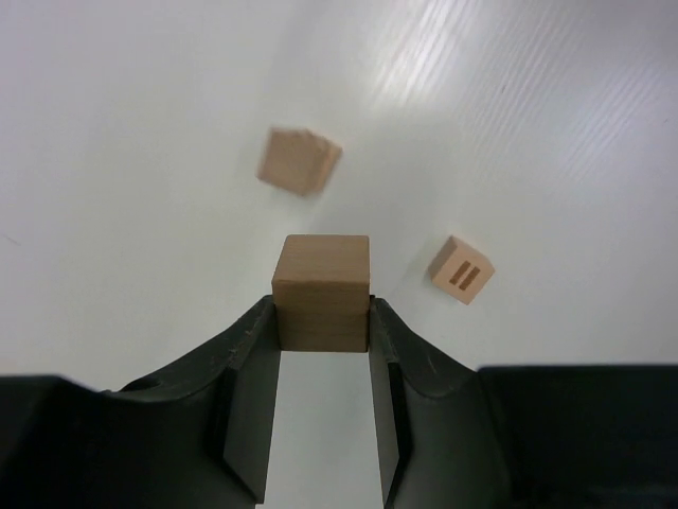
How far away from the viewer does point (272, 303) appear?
0.440ft

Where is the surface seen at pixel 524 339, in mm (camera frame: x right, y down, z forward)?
(135, 63, 306)

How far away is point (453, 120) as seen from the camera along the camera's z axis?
0.870ft

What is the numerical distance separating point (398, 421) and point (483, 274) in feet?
0.68

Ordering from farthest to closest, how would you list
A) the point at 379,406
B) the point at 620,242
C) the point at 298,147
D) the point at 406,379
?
the point at 620,242
the point at 298,147
the point at 379,406
the point at 406,379

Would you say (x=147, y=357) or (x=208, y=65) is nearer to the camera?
(x=208, y=65)

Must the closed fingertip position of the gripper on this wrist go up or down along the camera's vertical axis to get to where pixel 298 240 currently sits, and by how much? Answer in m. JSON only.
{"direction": "up", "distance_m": 0.024}

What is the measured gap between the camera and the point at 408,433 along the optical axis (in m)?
0.07

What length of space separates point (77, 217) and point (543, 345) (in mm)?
368

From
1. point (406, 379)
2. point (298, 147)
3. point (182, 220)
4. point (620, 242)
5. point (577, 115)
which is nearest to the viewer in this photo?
point (406, 379)

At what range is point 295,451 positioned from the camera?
36.5 cm

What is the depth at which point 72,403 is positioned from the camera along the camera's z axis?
3.9 centimetres

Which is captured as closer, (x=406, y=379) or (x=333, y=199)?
(x=406, y=379)

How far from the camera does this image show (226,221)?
306mm

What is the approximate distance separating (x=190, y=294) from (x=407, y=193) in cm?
18.6

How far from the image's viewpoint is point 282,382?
344 millimetres

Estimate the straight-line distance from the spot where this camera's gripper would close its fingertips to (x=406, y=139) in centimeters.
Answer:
16.3

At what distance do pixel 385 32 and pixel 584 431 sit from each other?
26.9 cm

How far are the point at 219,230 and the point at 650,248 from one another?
30.0 centimetres

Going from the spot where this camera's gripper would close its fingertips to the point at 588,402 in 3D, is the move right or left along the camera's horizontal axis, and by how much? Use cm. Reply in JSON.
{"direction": "right", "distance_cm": 2.6}

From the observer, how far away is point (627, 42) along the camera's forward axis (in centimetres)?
24.0

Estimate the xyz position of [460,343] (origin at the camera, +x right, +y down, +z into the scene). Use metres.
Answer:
(0.089, 0.067, 0.313)

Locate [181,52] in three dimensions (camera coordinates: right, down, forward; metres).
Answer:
(-0.107, -0.134, 0.272)

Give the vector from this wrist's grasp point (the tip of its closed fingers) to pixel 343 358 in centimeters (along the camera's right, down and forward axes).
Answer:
(0.7, 6.4, 18.1)

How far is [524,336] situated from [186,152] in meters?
0.28

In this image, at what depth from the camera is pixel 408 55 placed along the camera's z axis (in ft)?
0.84

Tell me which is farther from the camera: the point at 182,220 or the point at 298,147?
the point at 182,220
